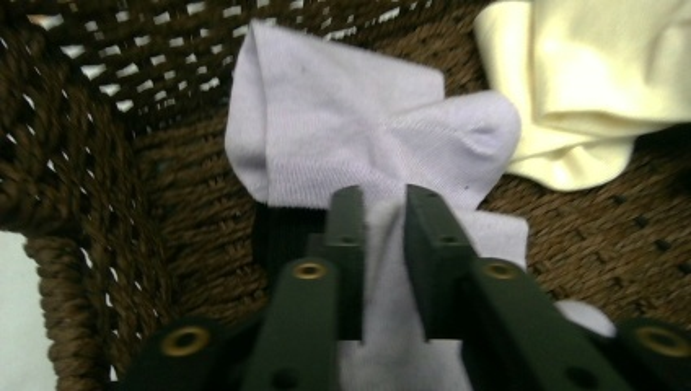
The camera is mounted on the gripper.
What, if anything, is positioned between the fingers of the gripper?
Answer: A pale lavender piece of fabric that appears to be a sock is between the gripper's fingers.
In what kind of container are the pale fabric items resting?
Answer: They are resting in a brown woven basket.
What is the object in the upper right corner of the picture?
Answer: A folded cream-coloured fabric item, apparently socks
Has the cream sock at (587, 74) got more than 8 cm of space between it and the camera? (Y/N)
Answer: Y
